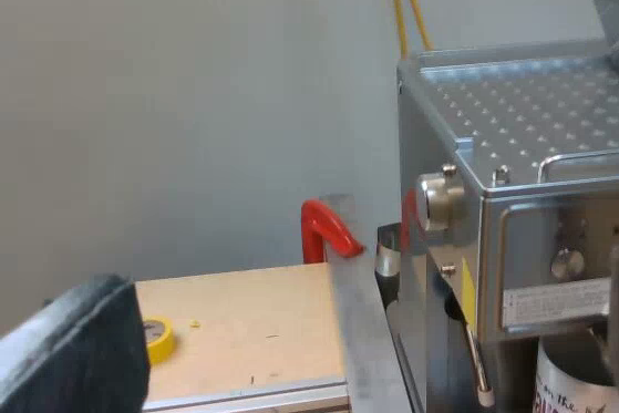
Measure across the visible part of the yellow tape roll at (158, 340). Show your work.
Actual size ≈ 4.9 cm
Opposite edges: (158, 317), (163, 361)
Size in pixels = √((163 - 158)² + (361 - 317)²) = 44 px
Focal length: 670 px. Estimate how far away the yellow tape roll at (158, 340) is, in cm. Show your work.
Distance from the camera = focal length · actual size / size in pixels = 670 · 4.9 / 44 = 74.6 cm
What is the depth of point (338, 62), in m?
0.87
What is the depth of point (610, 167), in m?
0.36
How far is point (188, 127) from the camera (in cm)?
87.7
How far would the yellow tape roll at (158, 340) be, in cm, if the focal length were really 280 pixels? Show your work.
Distance from the camera = focal length · actual size / size in pixels = 280 · 4.9 / 44 = 31.2 cm
